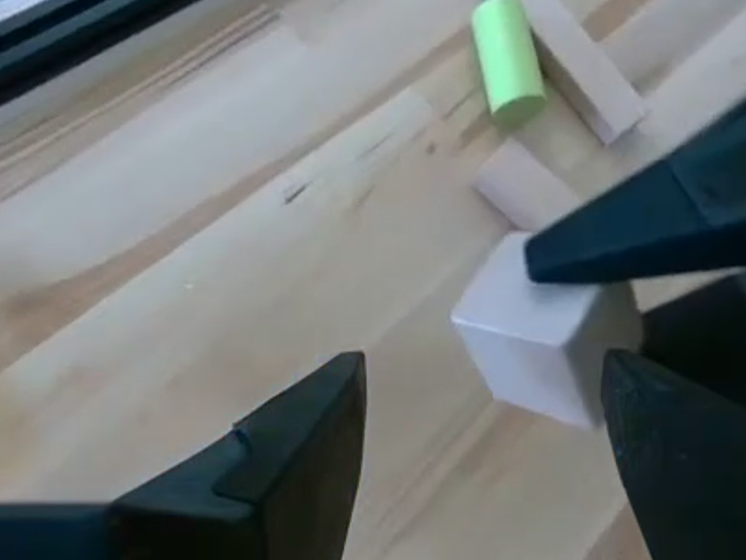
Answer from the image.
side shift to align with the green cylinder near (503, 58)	Right by 2.2 centimetres.
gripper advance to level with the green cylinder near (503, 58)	22.5 centimetres.
